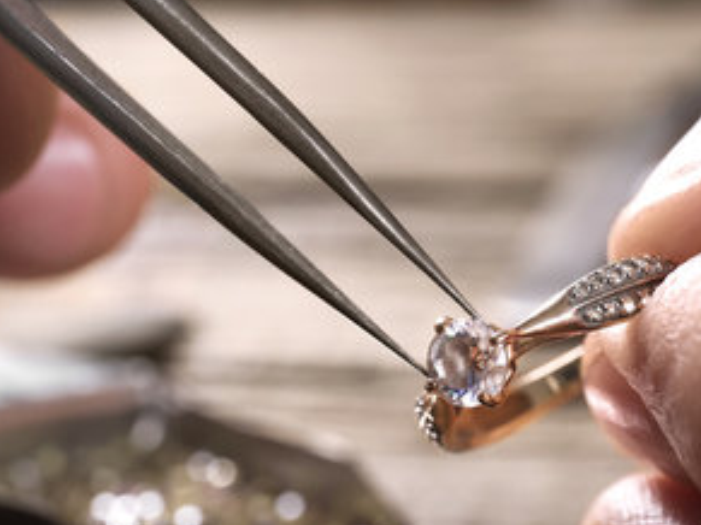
Question: How far is it from point (22, 111) over to point (697, 309), in cm? No need to be exact. Format: JSON
Answer: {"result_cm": 5}

Question: How far is it from point (13, 256) over to the diamond gemstone at (468, 362), in cm? No need to be exact. Format: JSON
Answer: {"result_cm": 6}

Question: How far is it from the gold jewelry piece at (497, 352) over to point (107, 225), in cm? No need to be exact. Format: JSON
Answer: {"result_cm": 5}

Question: Check whether the distance from the camera to the gold jewelry piece at (497, 352) exceeds 6.5 cm. Format: JSON
Answer: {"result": true}

Question: In this picture, how far from the camera is the diamond gemstone at (468, 362), in cm? No need to be exact. Format: JSON
Answer: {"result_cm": 14}

Question: How far back from the lens is point (697, 309), in cm? No need to be exact. Format: JSON
Answer: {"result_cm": 12}

Question: How far does point (107, 225) lie from the point of view of this shot, in cm? No need to be exact. Format: JSON
Answer: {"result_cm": 18}

Question: Point (13, 256) — depth, in cm? No need to be exact. Format: JSON
Answer: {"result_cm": 18}

